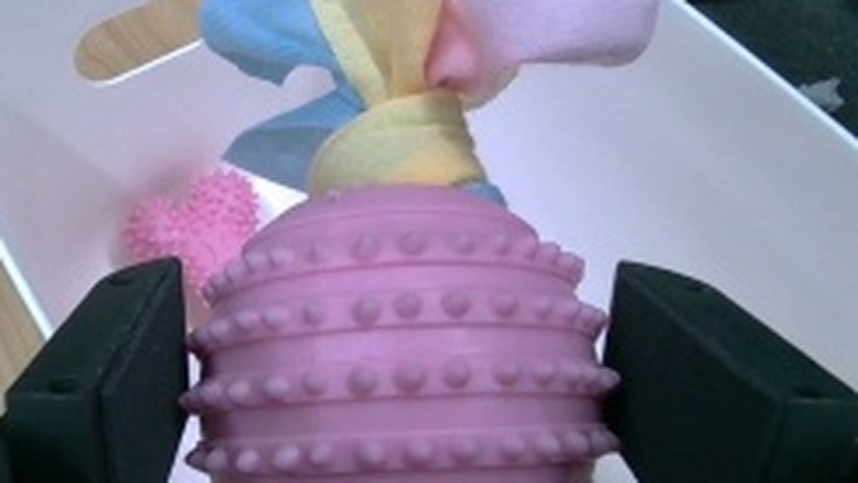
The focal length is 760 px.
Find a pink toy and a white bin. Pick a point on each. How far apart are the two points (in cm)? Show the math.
Pink toy: pixel (393, 397), depth ≈ 7.6 cm
White bin: pixel (667, 159), depth ≈ 23.4 cm
Gap in the image plane ≈ 10.9 cm
Depth gap = 23.4 - 7.6 = 15.8 cm
Straight-line distance = sqrt(gap in the image plane^2 + depth gap^2) = sqrt(10.9^2 + 15.8^2) = 19.2 cm
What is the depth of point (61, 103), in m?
0.252
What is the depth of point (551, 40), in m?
0.104
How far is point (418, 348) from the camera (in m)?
0.078
